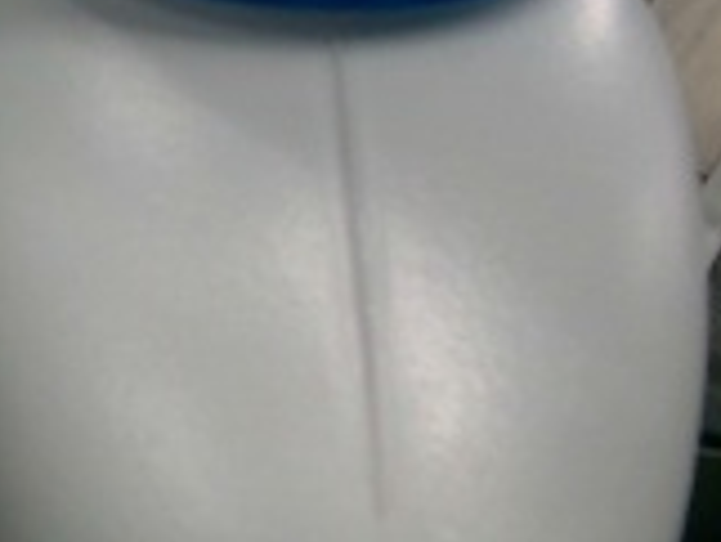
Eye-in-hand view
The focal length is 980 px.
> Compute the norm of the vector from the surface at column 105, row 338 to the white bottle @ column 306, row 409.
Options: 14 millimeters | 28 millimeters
14 millimeters
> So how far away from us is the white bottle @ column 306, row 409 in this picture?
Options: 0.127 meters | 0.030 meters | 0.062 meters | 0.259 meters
0.062 meters
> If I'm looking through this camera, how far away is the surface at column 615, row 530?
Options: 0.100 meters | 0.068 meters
0.068 meters
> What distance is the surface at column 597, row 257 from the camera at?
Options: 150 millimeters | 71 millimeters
71 millimeters
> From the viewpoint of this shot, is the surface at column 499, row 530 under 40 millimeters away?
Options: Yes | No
No
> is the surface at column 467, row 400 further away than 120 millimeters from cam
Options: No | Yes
No
